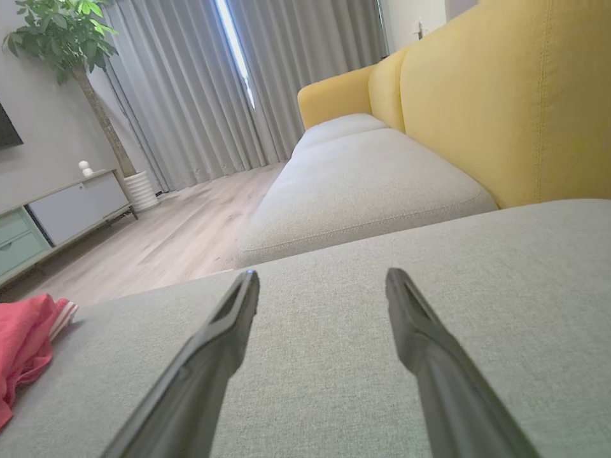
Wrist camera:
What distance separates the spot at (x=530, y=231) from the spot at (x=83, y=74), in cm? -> Approximately 368.3cm.
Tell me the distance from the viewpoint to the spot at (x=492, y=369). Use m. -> Roughly 0.201m.
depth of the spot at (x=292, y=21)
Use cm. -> Estimated at 324.2cm.
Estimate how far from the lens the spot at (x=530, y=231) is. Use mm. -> Around 353mm.
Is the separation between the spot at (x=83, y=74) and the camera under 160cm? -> no
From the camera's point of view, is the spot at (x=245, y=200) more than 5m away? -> no
